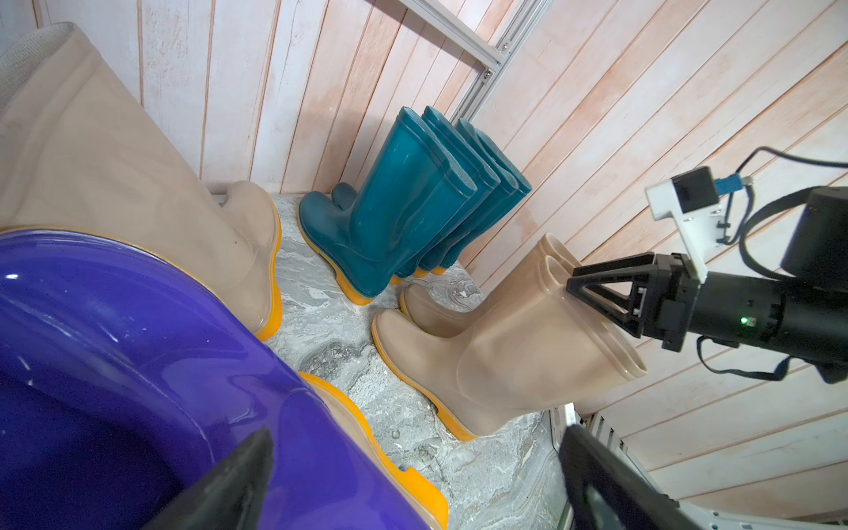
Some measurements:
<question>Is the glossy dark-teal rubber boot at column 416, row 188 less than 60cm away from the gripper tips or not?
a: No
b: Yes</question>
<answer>b</answer>
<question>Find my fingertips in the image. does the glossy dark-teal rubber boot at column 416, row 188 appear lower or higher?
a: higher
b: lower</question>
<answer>a</answer>
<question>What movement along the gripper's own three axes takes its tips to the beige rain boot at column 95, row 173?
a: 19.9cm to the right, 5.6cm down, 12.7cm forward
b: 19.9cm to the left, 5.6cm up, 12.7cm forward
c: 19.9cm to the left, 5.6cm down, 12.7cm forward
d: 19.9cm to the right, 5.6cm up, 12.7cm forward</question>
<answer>b</answer>
